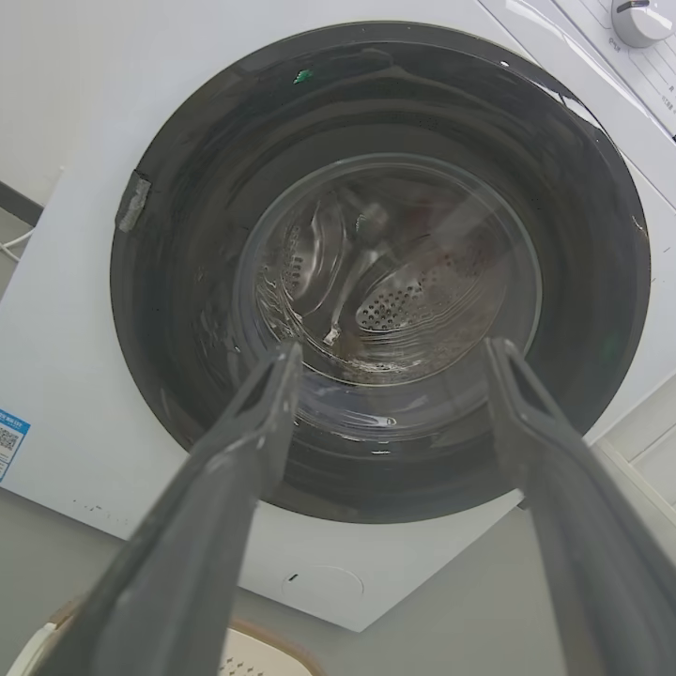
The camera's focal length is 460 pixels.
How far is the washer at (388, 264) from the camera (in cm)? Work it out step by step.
True size: about 61.3 cm
Endpoints: (87, 128), (656, 385)
Size in pixels = sqrt((656 - 87)^2 + (385 - 128)^2) = 624 px
Distance = focal length * true size / size in pixels = 460 * 61.3 / 624 = 45.2 cm
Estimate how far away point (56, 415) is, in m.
0.49
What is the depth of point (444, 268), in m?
0.49
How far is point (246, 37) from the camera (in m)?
0.35
